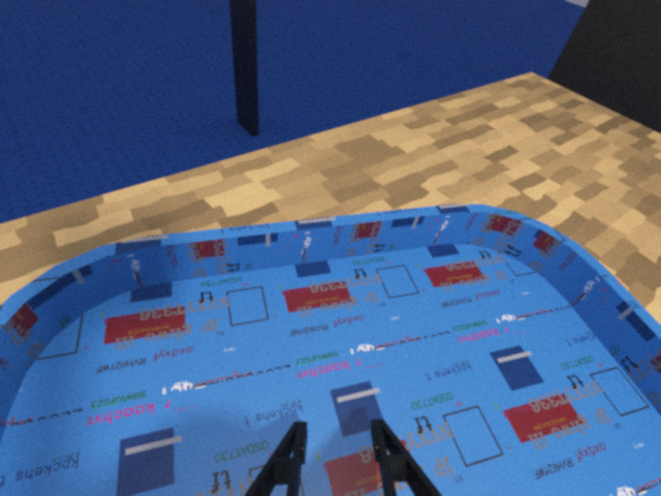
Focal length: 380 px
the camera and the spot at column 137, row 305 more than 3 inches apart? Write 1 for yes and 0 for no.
1

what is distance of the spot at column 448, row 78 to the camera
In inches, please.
81.1 inches

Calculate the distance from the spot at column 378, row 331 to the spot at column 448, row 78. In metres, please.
2.205 metres

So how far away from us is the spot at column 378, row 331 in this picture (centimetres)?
17.6 centimetres

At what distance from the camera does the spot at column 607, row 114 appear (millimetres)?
384 millimetres

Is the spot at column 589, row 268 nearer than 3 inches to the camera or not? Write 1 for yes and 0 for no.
0

